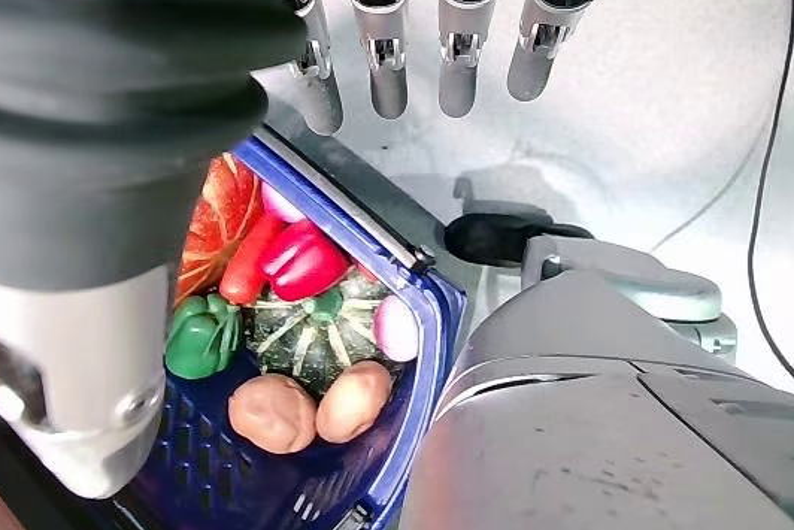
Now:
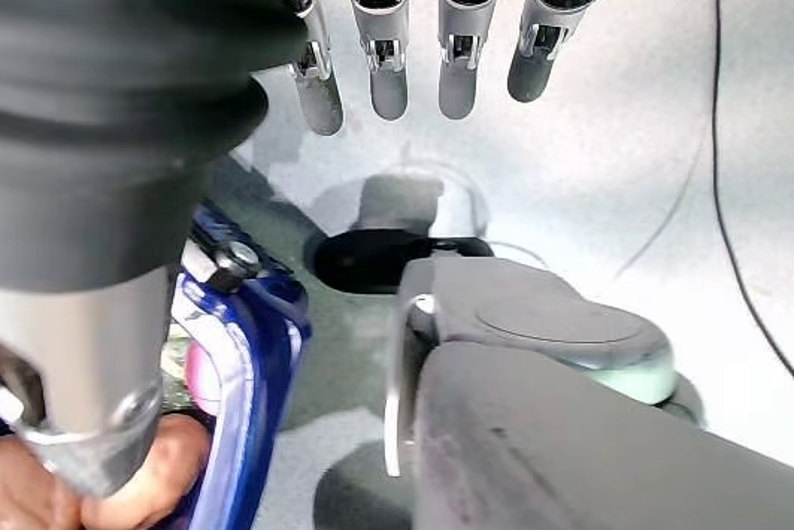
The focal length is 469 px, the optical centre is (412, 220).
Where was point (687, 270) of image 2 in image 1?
[786, 244]
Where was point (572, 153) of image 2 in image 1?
[662, 142]
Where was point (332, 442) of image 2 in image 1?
hidden
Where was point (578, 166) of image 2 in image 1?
[668, 154]
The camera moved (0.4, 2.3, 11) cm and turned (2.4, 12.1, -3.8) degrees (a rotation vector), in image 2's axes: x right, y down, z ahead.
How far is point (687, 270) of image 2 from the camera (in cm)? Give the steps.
In image 1: (786, 244)
Lens distortion: small
Without the rotation = (786, 244) rotated by (-2.4, -12.1, 3.8) degrees = (644, 278)
Shift in x = 644 - 687 = -43 px
Pixels from centre = 644 - 412 = 232 px
Depth = (focal length * move right - pixels from centre * move ahead) / shift = (469 * 0.4 - 232 * 11) / (-43) = (187.6 - 2552) / (-43) = -2364.4 / (-43) = 55.0 cm
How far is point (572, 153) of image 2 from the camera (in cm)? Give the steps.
In image 1: (662, 142)
Lens distortion: small
Without the rotation = (662, 142) rotated by (-2.4, -12.1, 3.8) degrees = (549, 180)
Shift in y = 180 - 153 = 27 px
Pixels from centre = 180 - 220 = -40 px
Depth = (focal length * move down - pixels from centre * move ahead) / shift = (469 * 2.3 - (-40) * 11) / 27 = (1078.7 - (-440)) / 27 = 1518.7 / 27 = 56.2 cm
